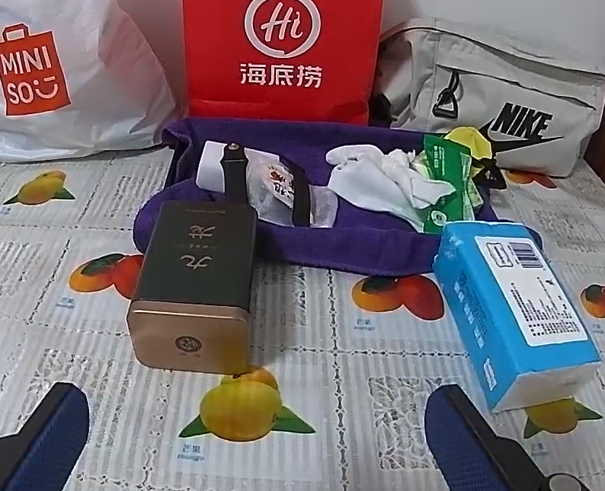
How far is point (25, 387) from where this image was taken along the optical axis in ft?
0.933

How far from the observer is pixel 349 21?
1.610 feet

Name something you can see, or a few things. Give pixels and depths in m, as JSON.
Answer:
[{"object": "white Miniso bag", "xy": [44, 39], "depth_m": 0.385}, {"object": "green packet", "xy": [448, 183], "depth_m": 0.439}, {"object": "blue tissue pack", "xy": [516, 313], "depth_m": 0.317}, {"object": "white cloth", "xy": [383, 180], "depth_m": 0.472}, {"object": "purple towel", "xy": [326, 244], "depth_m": 0.399}, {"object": "grey Nike bag", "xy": [494, 100], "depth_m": 0.544}]

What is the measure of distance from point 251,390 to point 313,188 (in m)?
0.245

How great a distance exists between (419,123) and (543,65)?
0.667 ft

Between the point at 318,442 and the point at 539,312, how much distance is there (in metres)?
0.189

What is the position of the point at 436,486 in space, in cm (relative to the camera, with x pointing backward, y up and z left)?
(-26.9, -15.6, -9.2)

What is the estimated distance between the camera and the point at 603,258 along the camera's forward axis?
483 millimetres

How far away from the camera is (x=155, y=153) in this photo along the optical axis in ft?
1.770

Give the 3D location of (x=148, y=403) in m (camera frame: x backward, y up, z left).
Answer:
(-0.295, -0.109, 0.105)

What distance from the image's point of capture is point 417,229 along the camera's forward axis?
1.510 feet

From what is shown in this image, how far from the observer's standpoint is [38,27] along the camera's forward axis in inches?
14.87

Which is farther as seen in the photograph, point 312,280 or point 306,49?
point 306,49

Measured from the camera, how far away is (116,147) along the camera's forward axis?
0.509 m

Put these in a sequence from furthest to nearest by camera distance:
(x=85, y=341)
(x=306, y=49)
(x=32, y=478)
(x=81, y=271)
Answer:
(x=306, y=49) > (x=81, y=271) > (x=85, y=341) > (x=32, y=478)

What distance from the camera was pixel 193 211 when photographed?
35.9 centimetres

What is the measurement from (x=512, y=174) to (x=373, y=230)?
0.321m

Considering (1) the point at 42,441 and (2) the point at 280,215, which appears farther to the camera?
(2) the point at 280,215
